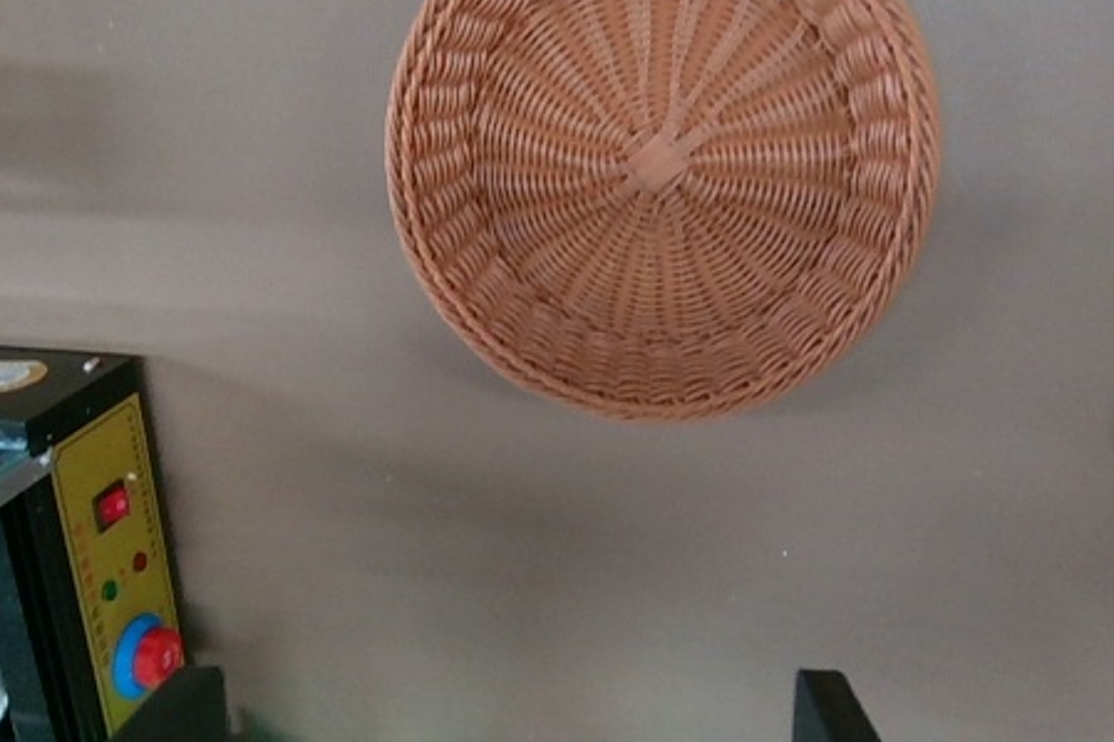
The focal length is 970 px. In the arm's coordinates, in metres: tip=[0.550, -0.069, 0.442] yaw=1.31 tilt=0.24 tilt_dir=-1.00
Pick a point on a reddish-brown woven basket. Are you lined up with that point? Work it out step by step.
Reddish-brown woven basket: at (663, 102)
Where the gripper would land: (681, 221)
Offset right in the picture ≈ -0.012 m
Offset up in the picture ≈ 0.067 m
Picture right, in the arm's axes = (cos(yaw), sin(yaw)) = (cos(1.31), sin(1.31)) = (0.258, 0.966)
Picture up, in the arm's axes = (-sin(yaw), cos(yaw)) = (-0.966, 0.258)
Move = offset right × picture right + offset up × picture up = -0.012 × (0.258, 0.966) + 0.067 × (-0.966, 0.258) = (-0.068, 0.006) m
Target = tip + move = (0.550, -0.069) + (-0.068, 0.006) = (0.482, -0.063) m
Length of the move = √((-0.068)² + 0.006²) = 0.068 m
Lined up (within 0.02 m)? 0.068 ≥ 0.02, so no
